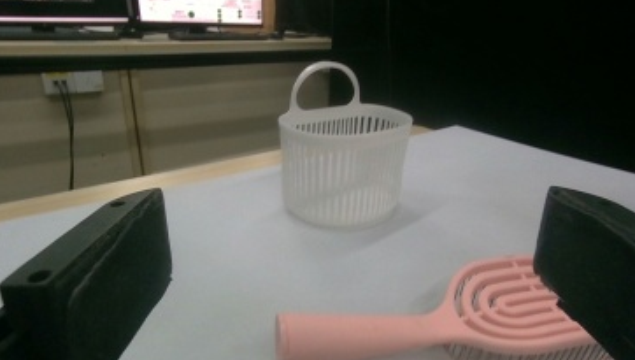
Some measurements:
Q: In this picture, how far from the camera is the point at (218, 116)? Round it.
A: About 1.6 m.
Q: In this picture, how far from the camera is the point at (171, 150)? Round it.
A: About 1.5 m.
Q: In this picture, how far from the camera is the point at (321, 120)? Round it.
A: About 0.4 m.
